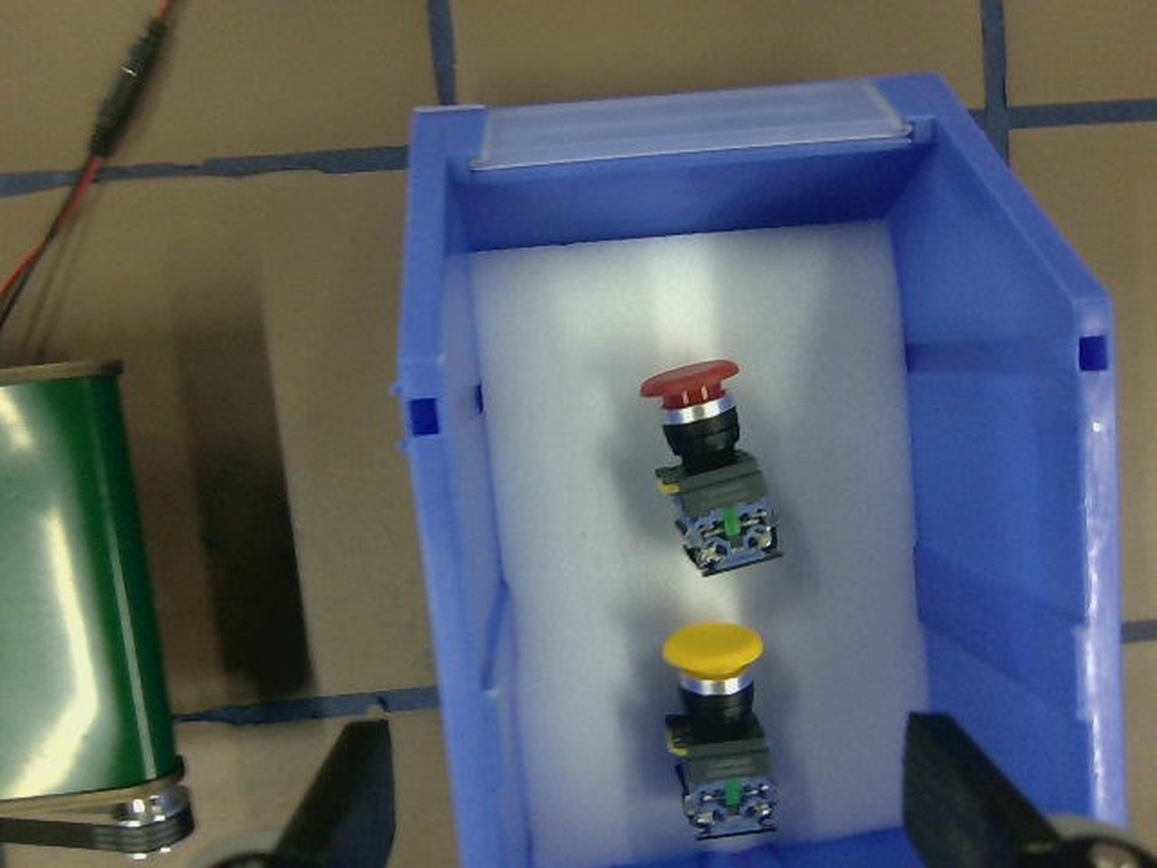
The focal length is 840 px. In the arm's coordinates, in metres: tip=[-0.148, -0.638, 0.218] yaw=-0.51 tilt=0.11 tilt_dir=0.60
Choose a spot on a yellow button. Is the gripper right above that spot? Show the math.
Yellow button: pixel (713, 651)
Where the gripper would land: (590, 567)
Error right in the picture ≈ 0.046 m
Error up in the picture ≈ -0.031 m
Picture right, in the arm's axes = (cos(yaw), sin(yaw)) = (cos(-0.51), sin(-0.51)) = (0.873, -0.488)
Picture up, in the arm's axes = (-sin(yaw), cos(yaw)) = (0.488, 0.873)
Move = error right * picture right + error up * picture up = 0.046 * (0.873, -0.488) + (-0.031) * (0.488, 0.873) = (0.025, -0.050) m
Target = tip + move = (-0.148, -0.638) + (0.025, -0.050) = (-0.123, -0.688) m
Distance to move = sqrt(0.025^2 + (-0.050)^2) = 0.056 m
Lined up (within 0.02 m)? 0.056 >= 0.02, so no
